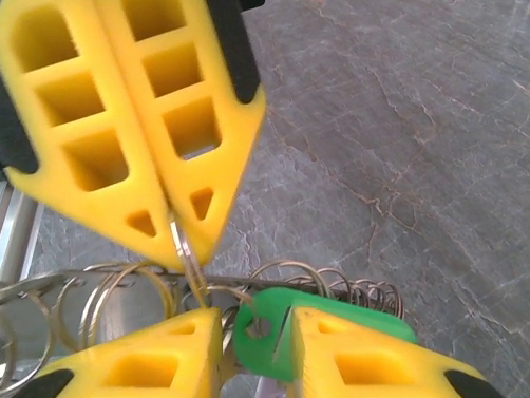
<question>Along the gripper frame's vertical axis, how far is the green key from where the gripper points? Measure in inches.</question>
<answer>down 0.2</answer>
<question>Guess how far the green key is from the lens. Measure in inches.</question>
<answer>3.8</answer>
